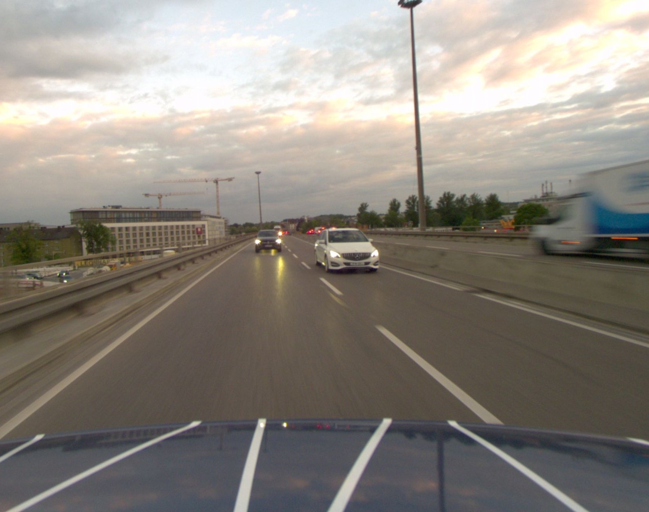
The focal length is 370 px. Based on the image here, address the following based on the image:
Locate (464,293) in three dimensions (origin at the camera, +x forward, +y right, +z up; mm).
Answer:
(9644, 3186, -871)

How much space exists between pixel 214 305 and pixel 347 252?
6919 mm

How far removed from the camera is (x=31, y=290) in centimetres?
6701

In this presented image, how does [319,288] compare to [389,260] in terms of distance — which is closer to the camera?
[319,288]

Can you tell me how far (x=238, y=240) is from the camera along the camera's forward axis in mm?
36329

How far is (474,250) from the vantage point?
21483 millimetres

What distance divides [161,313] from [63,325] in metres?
2.10

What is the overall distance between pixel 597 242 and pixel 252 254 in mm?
17295

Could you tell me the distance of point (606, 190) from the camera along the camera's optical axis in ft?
45.0

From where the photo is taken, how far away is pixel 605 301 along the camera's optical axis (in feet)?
23.6

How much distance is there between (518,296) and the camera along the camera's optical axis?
8.66 meters

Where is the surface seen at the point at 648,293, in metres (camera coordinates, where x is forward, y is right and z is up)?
(6.51, 4.70, -0.53)

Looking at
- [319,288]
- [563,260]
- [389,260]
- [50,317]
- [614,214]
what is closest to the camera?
[50,317]

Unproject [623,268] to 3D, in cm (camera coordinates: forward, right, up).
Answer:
(1256, 848, -31)

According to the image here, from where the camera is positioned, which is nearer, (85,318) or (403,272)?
(85,318)

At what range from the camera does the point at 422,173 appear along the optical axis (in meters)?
51.0

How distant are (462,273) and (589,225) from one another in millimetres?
6117

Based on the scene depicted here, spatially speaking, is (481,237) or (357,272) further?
(481,237)

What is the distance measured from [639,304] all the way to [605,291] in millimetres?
619

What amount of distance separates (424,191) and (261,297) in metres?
45.5

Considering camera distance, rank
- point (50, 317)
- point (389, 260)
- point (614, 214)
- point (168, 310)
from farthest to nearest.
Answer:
point (389, 260) → point (614, 214) → point (168, 310) → point (50, 317)

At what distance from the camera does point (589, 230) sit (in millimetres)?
14600

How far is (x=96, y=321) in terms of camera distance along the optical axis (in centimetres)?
591
